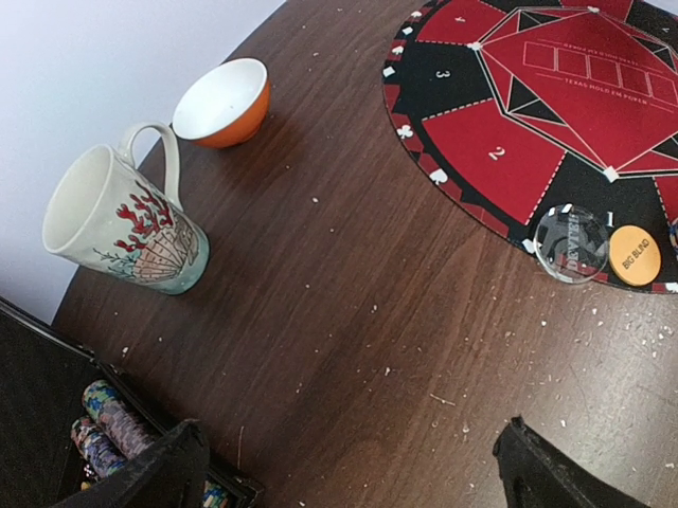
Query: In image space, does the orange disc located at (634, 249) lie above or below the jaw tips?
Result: above
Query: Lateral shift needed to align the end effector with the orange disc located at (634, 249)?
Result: 21.6 cm to the right
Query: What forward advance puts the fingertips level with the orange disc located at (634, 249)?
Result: roughly 14.0 cm
